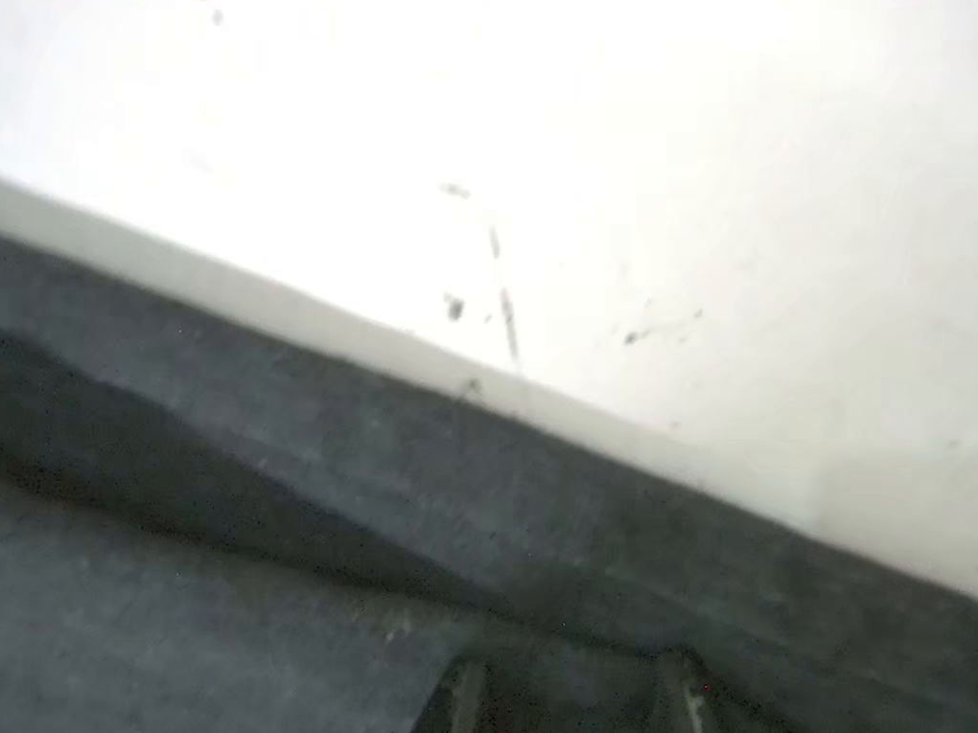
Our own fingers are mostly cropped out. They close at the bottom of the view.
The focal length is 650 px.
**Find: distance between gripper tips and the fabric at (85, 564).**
approx. 7.6 cm

